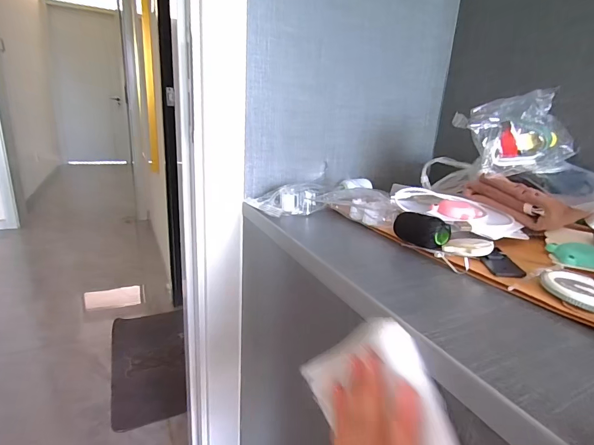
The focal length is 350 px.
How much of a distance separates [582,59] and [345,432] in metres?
0.503

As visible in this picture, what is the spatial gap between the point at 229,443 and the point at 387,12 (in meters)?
0.765

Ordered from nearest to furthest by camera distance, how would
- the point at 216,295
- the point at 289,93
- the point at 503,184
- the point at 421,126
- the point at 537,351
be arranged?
1. the point at 537,351
2. the point at 503,184
3. the point at 289,93
4. the point at 216,295
5. the point at 421,126

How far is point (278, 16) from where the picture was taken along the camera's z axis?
1.452 ft

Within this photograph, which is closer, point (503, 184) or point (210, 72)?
point (503, 184)

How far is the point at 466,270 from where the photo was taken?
1.005 ft

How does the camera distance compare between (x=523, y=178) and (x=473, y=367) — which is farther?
(x=523, y=178)

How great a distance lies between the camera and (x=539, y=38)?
47.3cm

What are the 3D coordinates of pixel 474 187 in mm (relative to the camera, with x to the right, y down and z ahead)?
(207, -41, 409)

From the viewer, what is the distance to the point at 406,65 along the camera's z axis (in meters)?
0.554

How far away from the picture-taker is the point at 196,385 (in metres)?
0.602

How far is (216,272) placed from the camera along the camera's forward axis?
1.712 ft

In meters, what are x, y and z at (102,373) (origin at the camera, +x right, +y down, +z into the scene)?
(-0.680, 0.527, 1.223)

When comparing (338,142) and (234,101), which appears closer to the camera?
(234,101)

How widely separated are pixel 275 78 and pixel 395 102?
21.2 centimetres

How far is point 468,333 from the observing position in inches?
8.97

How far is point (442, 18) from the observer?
0.554 metres

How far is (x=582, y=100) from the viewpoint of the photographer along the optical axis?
1.432ft

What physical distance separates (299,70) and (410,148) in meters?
0.245

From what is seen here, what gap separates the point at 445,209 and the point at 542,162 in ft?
0.409

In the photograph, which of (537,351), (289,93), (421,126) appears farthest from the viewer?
(421,126)

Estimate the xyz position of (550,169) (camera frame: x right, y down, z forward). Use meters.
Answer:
(0.282, -0.059, 0.390)

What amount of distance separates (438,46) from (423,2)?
71 millimetres
